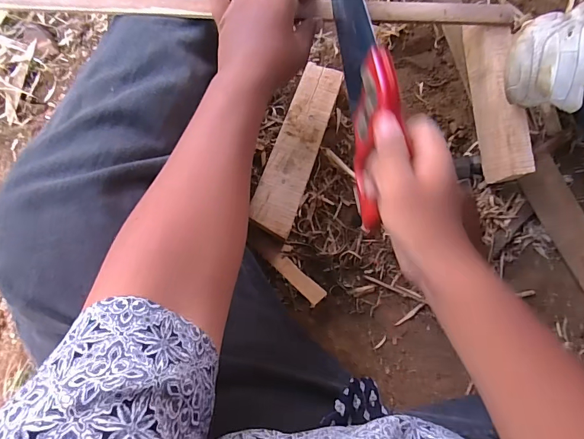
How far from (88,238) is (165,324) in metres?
0.10

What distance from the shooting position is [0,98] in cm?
53.0

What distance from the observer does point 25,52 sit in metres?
0.55

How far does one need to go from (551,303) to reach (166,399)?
0.55 meters

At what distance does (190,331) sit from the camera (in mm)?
233

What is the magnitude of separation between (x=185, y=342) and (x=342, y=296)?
1.019ft

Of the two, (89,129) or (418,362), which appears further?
(418,362)

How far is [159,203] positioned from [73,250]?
70mm

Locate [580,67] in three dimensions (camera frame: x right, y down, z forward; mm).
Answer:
(296, -155, 391)

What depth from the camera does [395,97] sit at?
0.32 meters

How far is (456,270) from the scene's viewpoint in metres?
0.27

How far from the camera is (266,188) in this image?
0.47 metres

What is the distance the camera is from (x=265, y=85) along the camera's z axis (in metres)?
0.34

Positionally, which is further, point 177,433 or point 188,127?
point 188,127

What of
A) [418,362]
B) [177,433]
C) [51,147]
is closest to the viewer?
[177,433]

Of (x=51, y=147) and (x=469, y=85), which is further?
(x=469, y=85)

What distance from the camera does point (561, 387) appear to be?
0.24 m

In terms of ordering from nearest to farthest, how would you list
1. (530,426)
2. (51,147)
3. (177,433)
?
(177,433) < (530,426) < (51,147)

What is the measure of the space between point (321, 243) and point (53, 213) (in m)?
0.32

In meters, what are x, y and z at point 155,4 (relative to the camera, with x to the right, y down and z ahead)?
(-0.141, -0.221, 0.393)

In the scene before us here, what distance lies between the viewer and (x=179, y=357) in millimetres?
212

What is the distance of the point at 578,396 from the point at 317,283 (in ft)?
0.94

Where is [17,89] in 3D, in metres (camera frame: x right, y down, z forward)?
(-0.385, -0.182, 0.535)
